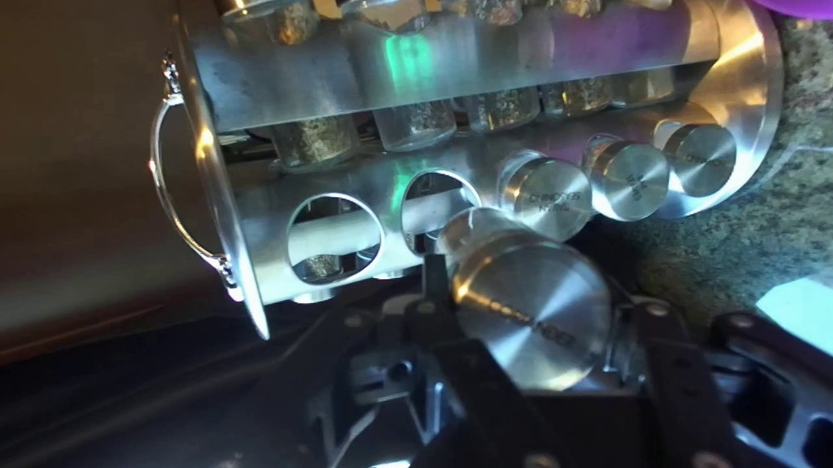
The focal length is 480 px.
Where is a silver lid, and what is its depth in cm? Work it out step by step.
Position in the image: (628, 166)
Opposite edges: (629, 142), (629, 220)
Apparent span = 220 − 142 = 78 px
Real span ≈ 4.4 cm
Depth = focal length × real span / apparent span = 480 × 4.4 / 78 = 27.1 cm
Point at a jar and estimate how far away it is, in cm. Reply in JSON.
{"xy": [502, 109], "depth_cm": 27.1}
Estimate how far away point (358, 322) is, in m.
0.12
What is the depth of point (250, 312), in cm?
21.3
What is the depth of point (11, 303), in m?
0.55
